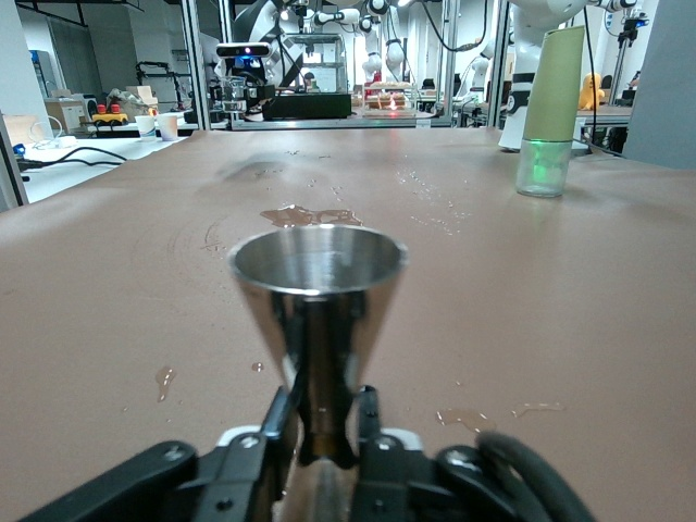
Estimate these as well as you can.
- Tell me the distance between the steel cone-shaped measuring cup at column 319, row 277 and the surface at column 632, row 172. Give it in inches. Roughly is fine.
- About 36 in.
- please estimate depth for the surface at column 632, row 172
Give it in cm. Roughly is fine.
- About 82 cm.
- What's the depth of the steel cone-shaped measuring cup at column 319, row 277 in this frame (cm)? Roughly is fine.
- About 14 cm.
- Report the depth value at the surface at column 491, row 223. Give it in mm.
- About 529 mm.
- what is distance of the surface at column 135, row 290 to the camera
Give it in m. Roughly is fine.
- About 0.36 m.
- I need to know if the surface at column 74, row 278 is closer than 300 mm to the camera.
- No.
